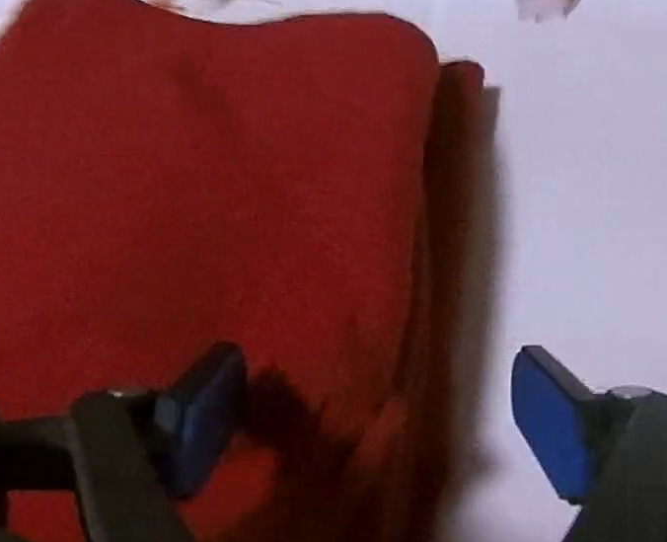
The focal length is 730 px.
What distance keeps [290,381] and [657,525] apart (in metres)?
0.130

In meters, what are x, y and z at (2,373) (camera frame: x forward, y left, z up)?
(0.209, 0.101, -0.034)

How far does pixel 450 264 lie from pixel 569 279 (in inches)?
1.60

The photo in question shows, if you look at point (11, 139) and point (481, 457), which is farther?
point (11, 139)

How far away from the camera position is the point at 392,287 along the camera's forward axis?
0.201 metres

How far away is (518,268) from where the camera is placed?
0.241 metres

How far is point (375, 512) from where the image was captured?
17.0 centimetres

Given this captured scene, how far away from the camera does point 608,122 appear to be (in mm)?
272

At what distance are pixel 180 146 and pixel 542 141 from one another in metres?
0.137

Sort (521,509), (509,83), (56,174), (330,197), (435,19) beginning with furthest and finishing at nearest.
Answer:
(435,19)
(509,83)
(56,174)
(330,197)
(521,509)

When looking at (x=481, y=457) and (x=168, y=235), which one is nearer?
(x=481, y=457)

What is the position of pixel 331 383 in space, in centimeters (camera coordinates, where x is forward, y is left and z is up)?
(18.5, 0.1, -2.8)

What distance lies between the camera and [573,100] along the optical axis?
0.284 m

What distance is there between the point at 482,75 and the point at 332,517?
203 mm

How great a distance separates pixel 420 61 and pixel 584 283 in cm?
9.9

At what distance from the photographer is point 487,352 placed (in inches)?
8.81

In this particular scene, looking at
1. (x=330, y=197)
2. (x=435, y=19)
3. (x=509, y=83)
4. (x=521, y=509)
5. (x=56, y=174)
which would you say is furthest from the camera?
(x=435, y=19)

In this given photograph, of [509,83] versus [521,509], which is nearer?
[521,509]

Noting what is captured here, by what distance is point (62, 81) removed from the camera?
295mm

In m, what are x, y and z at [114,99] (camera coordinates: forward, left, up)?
(0.282, 0.089, 0.067)

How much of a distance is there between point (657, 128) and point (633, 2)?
0.091m

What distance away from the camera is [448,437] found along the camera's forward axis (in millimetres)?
209

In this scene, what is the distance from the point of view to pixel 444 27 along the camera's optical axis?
334 mm
